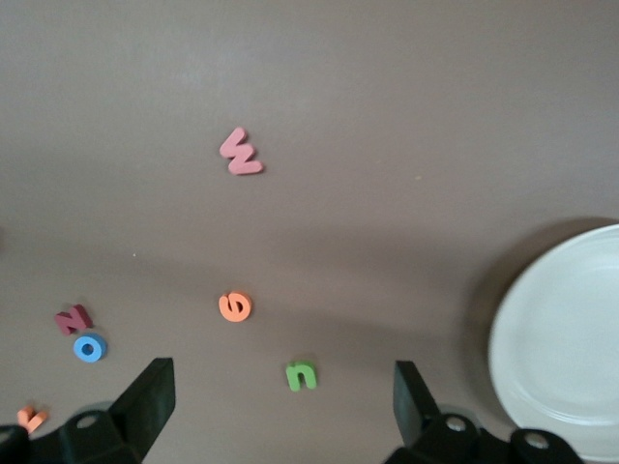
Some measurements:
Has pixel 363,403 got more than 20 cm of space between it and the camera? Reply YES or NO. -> YES
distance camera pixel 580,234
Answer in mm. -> 292 mm
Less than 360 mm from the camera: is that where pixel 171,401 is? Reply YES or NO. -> YES
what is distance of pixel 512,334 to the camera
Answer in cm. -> 29.9 cm
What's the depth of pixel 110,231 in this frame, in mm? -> 312 mm
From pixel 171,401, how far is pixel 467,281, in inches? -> 9.5 in
